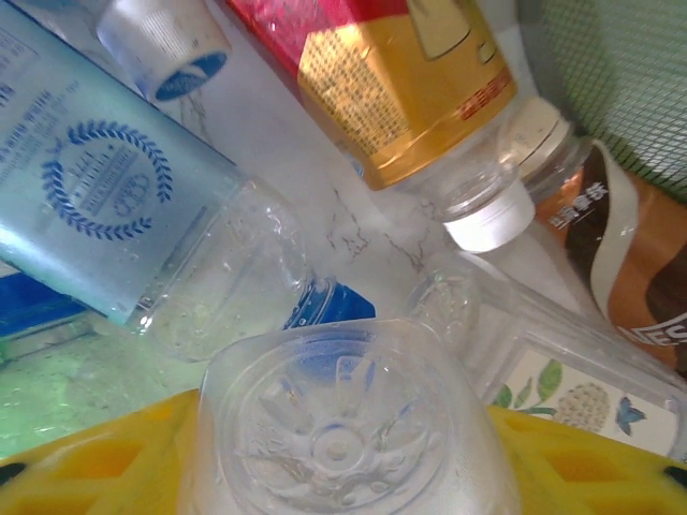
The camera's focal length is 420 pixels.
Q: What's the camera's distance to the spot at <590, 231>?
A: About 15.4 cm from the camera.
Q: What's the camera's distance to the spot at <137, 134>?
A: About 10.4 cm from the camera.
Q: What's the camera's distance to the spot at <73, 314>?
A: About 13.2 cm from the camera.
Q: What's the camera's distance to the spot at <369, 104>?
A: About 11.6 cm from the camera.
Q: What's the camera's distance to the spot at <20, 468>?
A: About 6.3 cm from the camera.
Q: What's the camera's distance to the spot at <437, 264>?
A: About 17.0 cm from the camera.
